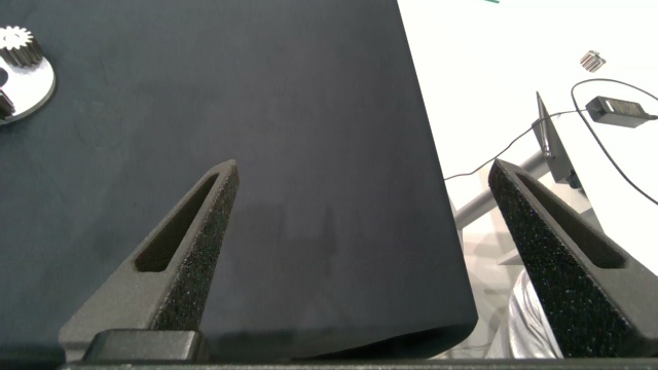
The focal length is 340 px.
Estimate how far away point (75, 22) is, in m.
0.472
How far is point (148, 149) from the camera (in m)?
0.410
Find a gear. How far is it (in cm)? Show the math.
Location: (22, 52)
Endpoints: (21, 28), (21, 66)
Span in pixels = 66 - 28 = 38 px
Real span ~ 4.6 cm
Depth = focal length * real span / span in pixels = 340 * 4.6 / 38 = 41.2 cm
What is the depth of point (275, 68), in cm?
52.1
